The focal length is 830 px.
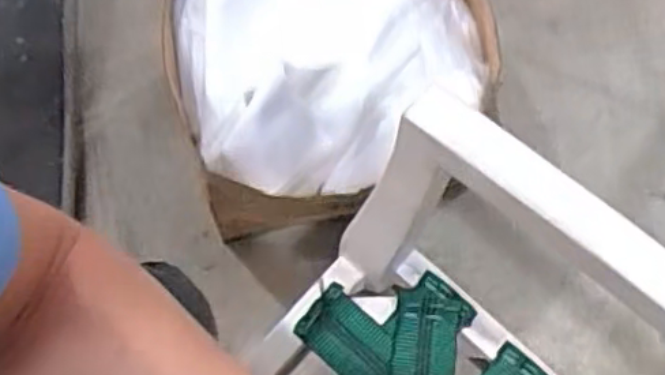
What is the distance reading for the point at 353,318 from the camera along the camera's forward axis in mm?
601

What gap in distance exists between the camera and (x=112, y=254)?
43.5cm

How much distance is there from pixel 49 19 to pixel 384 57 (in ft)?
1.891

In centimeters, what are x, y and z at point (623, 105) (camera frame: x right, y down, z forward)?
(42.0, -11.8, 118.3)

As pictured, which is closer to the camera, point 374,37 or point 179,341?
point 179,341

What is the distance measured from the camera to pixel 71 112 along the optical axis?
116.6cm

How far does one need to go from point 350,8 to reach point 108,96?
42.0 centimetres

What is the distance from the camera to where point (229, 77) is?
91.6cm

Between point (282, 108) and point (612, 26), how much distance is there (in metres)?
0.612

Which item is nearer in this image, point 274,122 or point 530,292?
point 274,122

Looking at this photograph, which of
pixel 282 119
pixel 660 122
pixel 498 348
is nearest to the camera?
pixel 498 348

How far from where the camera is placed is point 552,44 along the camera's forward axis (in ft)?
4.019

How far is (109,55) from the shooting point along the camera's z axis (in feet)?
3.881

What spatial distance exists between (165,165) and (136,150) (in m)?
0.047

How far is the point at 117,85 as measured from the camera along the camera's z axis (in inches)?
45.84

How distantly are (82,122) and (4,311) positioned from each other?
2.557ft

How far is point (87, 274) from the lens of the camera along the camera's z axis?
421mm

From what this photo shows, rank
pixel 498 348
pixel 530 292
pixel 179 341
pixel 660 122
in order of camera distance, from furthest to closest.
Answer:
pixel 660 122
pixel 530 292
pixel 498 348
pixel 179 341

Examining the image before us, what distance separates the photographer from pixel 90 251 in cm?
42.9

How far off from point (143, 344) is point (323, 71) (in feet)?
1.624

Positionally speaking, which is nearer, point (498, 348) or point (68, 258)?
point (68, 258)

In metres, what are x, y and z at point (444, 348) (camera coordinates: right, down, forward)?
(0.080, 0.115, 0.589)

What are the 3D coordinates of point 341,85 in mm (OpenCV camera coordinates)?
(9, -108, 870)
